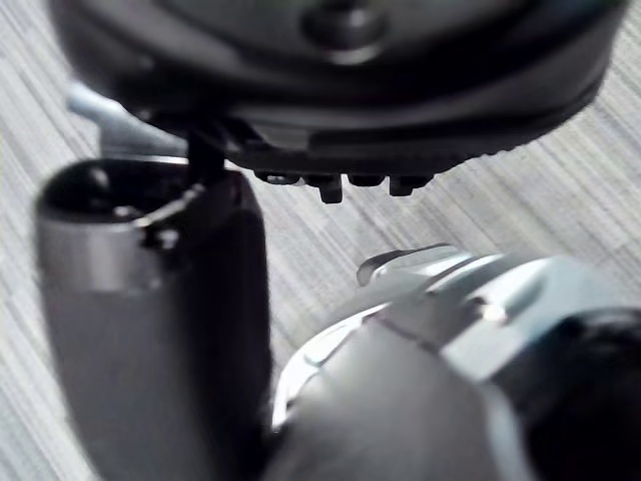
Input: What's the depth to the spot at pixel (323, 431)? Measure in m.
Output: about 0.094 m
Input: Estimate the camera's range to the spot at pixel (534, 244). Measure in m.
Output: about 0.553 m
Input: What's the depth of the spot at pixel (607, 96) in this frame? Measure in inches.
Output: about 20.5 in
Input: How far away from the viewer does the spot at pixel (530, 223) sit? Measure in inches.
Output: about 21.7 in
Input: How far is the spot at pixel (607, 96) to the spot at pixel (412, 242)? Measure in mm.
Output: about 426 mm
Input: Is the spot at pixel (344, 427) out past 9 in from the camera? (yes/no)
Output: no
